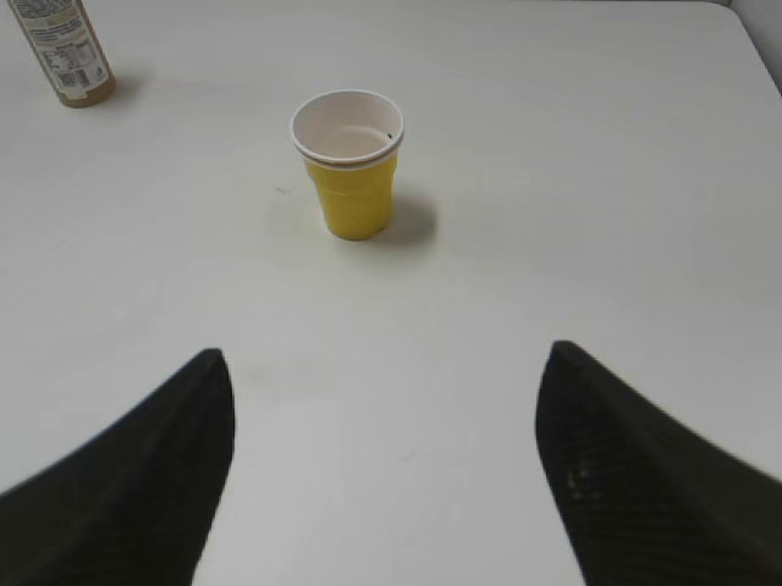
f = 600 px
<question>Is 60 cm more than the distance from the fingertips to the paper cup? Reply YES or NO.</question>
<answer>YES</answer>
